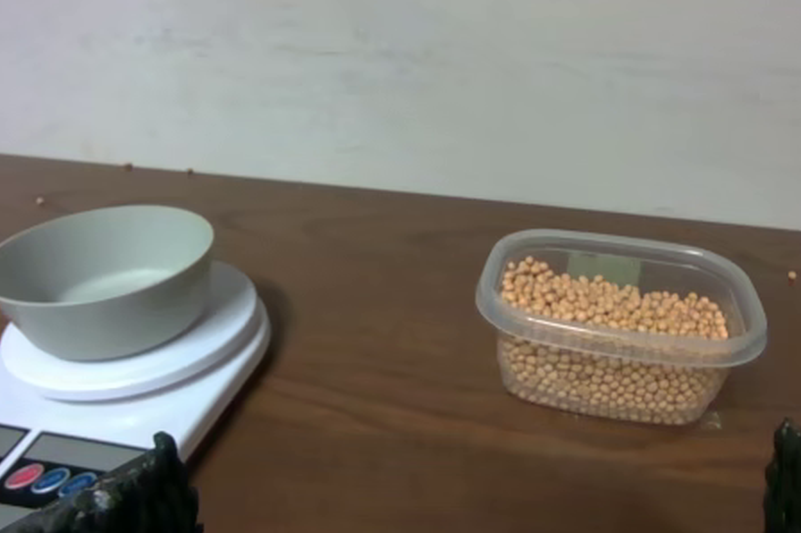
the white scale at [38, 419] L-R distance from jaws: 22.3 cm to the left.
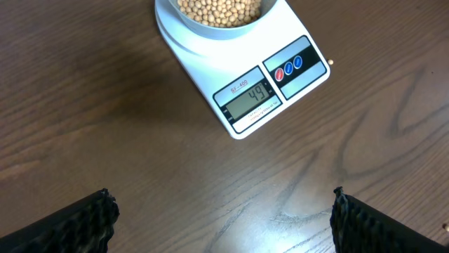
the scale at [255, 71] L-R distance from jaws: 3.4 cm to the right.
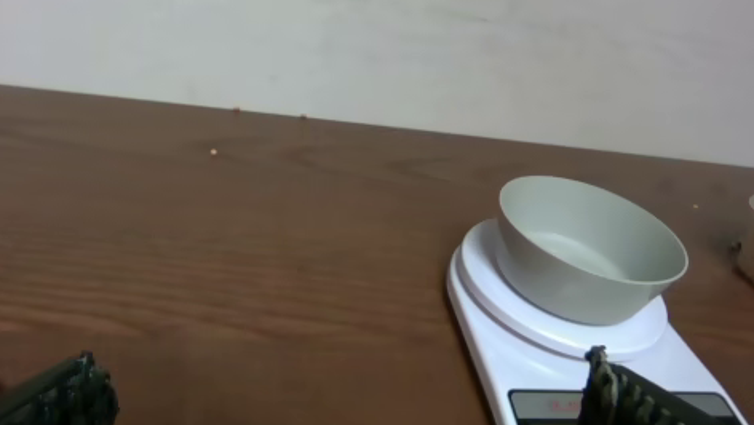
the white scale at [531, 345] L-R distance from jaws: 10.9 cm to the right.
